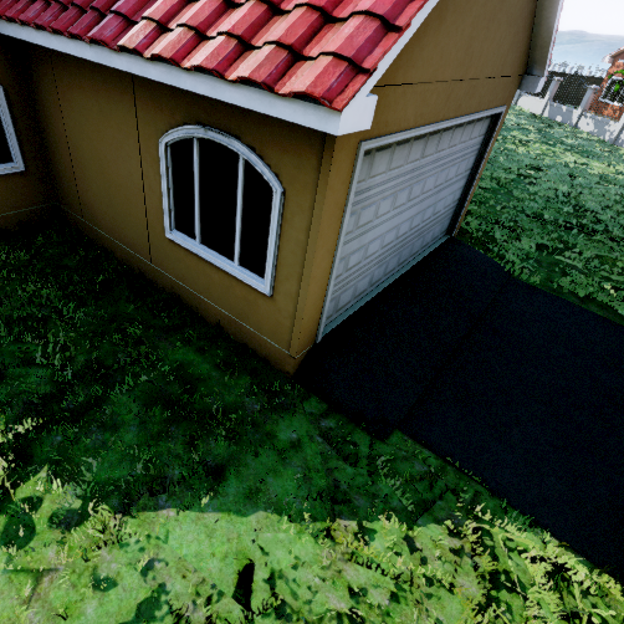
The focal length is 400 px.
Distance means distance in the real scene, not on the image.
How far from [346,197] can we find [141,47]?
2431 millimetres

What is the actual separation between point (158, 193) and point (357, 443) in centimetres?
418

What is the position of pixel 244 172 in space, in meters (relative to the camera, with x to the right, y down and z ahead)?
(-0.76, -1.53, 4.33)

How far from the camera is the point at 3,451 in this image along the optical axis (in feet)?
12.3

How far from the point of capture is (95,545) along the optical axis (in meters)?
3.30

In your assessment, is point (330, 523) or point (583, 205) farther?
point (583, 205)

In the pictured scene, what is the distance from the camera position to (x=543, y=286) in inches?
340

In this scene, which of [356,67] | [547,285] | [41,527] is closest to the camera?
[356,67]

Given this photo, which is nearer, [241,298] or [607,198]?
[241,298]

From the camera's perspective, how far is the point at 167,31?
3.79 meters

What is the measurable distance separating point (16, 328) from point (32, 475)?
2.26 metres

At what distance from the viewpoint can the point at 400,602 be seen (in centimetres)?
347

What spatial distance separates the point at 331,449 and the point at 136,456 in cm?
212

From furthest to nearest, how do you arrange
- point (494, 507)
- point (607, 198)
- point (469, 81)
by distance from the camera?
point (607, 198) > point (469, 81) > point (494, 507)

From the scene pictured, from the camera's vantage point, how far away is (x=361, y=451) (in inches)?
181

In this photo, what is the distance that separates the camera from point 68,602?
9.69 ft

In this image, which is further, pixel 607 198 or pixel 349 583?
pixel 607 198

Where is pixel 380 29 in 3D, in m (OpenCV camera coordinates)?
(0.49, -2.07, 2.99)

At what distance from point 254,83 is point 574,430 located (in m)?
5.68

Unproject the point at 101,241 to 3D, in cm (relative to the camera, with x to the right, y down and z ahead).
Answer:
(-385, -127, 696)

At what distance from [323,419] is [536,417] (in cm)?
293

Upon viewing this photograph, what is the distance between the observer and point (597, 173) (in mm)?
17041

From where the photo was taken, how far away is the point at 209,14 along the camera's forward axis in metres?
3.60
